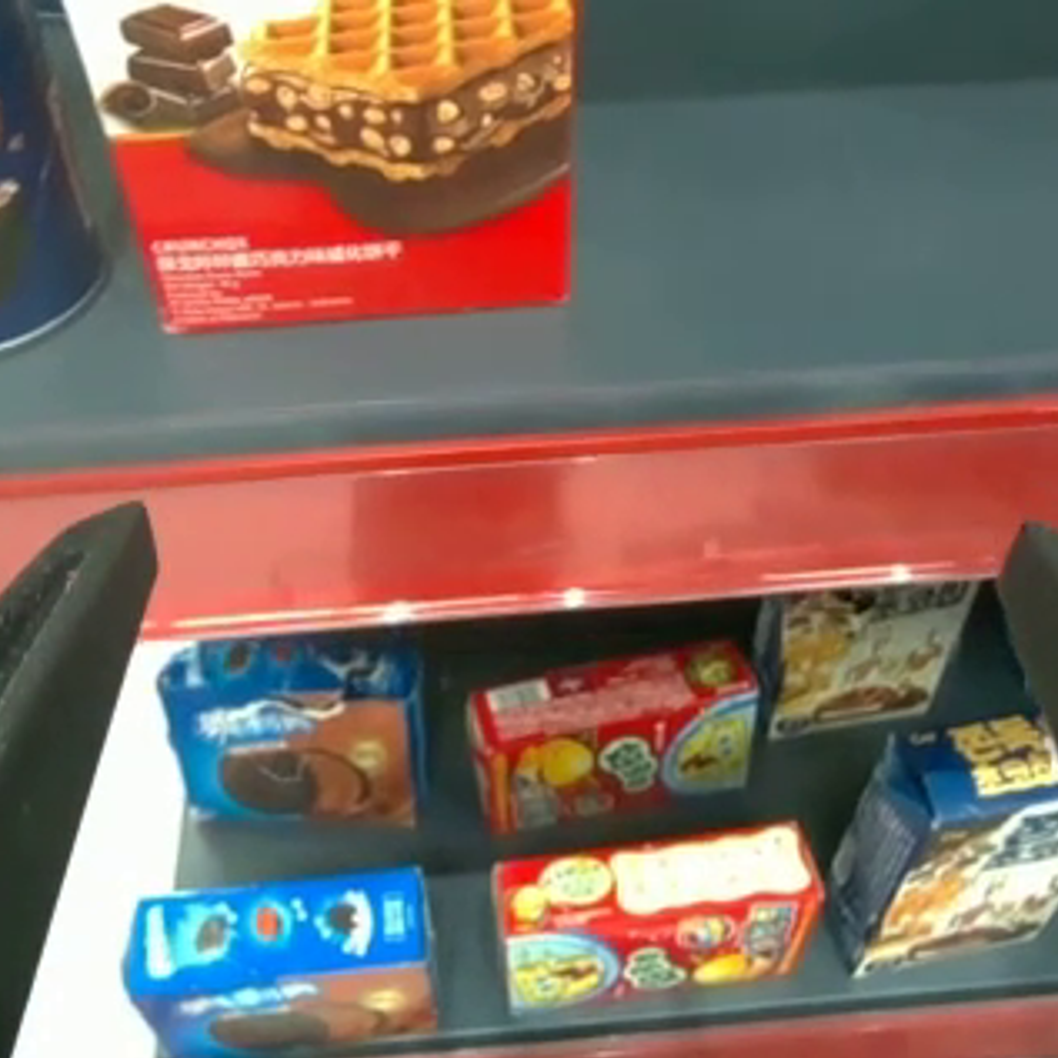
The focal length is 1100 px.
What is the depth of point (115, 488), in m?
0.225
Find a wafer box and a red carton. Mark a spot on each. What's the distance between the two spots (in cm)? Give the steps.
Wafer box: pixel (338, 131), depth ≈ 21.4 cm
Red carton: pixel (612, 735), depth ≈ 53.3 cm
Difference in the image plane ≈ 17.8 cm
Depth difference = 53.3 − 21.4 = 31.9 cm
Distance = √(difference in the image plane² + depth difference²) = √(17.8² + 31.9²) = 36.5 cm
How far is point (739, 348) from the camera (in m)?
0.238
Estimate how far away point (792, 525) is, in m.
0.237
